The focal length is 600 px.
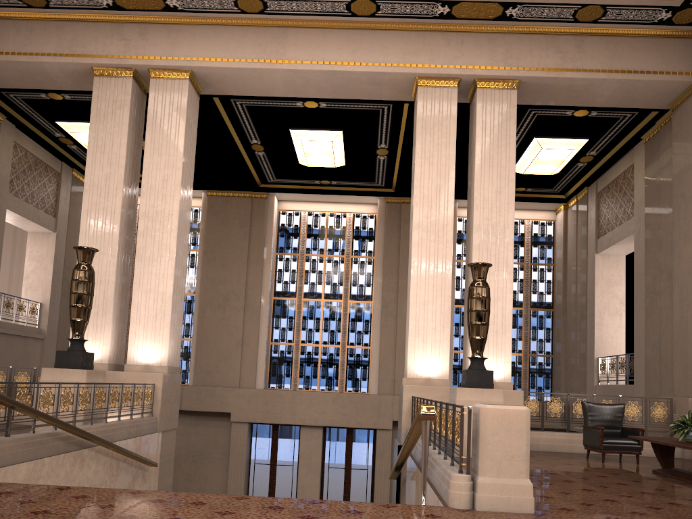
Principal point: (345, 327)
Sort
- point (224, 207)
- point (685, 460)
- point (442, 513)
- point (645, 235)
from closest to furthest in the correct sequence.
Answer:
1. point (442, 513)
2. point (685, 460)
3. point (645, 235)
4. point (224, 207)

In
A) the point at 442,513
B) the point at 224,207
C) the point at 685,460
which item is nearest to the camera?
the point at 442,513

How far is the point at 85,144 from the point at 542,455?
1227cm

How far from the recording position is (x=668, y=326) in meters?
11.0

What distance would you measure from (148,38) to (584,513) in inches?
405

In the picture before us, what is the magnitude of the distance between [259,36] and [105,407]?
6879 millimetres

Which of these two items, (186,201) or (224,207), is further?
(224,207)

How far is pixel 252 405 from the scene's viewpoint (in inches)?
644

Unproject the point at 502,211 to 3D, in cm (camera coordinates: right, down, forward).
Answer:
(268, -199, 1020)

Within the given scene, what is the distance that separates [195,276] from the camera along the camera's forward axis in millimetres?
17754

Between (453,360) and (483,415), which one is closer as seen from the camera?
(483,415)

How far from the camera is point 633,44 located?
10238 millimetres

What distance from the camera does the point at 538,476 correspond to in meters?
6.67

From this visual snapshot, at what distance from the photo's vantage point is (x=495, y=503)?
456cm

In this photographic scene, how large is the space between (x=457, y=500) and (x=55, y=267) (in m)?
13.9

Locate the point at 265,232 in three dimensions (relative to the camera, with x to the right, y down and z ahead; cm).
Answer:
(-232, -275, 1722)

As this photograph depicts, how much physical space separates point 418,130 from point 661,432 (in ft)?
21.5

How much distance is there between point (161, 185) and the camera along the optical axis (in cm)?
1042

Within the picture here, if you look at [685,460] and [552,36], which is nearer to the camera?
[685,460]

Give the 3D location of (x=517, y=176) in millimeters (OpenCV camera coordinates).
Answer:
(4448, -3926, 15397)

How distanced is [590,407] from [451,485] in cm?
502

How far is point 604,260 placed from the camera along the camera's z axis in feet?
48.7

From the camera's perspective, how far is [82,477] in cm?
711
